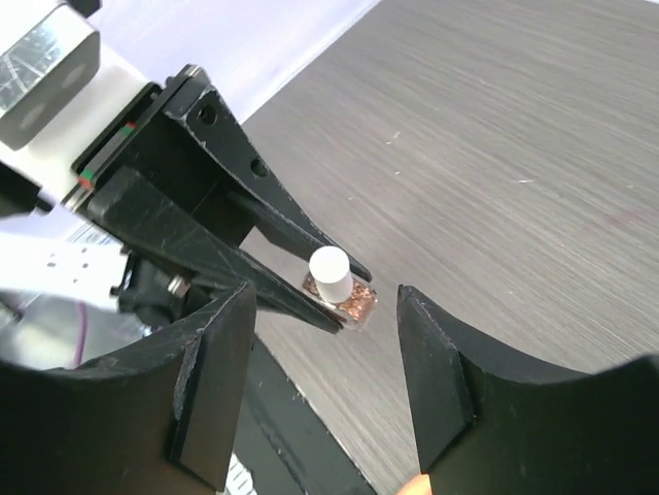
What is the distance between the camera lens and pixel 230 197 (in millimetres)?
196

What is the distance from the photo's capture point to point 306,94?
683 mm

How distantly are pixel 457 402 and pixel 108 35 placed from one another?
2.208 ft

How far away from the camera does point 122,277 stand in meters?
0.422

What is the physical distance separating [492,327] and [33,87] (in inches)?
17.17

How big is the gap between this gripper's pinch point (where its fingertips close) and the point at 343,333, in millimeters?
347

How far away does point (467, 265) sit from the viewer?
47.4cm

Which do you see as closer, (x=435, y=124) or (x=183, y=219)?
(x=183, y=219)

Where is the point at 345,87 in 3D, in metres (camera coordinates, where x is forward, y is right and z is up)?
(0.662, 0.024, 0.263)

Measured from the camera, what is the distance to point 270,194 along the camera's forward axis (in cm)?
18.7

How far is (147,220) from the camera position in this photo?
0.515 ft

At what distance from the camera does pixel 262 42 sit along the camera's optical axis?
27.89 inches

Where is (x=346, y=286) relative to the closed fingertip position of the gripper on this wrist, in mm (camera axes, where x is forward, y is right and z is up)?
(23, 9, 1)

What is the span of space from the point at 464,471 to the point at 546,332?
1.301 feet

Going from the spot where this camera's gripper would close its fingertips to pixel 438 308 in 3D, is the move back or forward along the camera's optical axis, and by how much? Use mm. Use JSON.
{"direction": "back", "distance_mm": 32}

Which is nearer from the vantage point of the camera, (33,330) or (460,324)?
(460,324)

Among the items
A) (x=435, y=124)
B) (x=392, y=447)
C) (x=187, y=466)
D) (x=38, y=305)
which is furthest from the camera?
(x=38, y=305)

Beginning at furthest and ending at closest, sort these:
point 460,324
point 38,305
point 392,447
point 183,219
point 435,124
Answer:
1. point 38,305
2. point 435,124
3. point 392,447
4. point 183,219
5. point 460,324

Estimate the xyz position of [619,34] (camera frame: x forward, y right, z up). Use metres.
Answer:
(0.544, 0.393, 0.289)

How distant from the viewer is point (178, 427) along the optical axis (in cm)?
7.8

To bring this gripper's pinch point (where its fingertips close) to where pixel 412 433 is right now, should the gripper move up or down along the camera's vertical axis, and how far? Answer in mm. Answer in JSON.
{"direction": "down", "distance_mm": 176}

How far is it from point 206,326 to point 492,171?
49.3 centimetres

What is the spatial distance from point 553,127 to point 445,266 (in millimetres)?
235

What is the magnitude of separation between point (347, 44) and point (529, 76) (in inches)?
12.28

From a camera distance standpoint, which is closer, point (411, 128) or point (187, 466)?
point (187, 466)

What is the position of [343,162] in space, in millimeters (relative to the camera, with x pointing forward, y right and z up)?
(596, 18, 125)

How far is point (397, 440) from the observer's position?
0.417 m
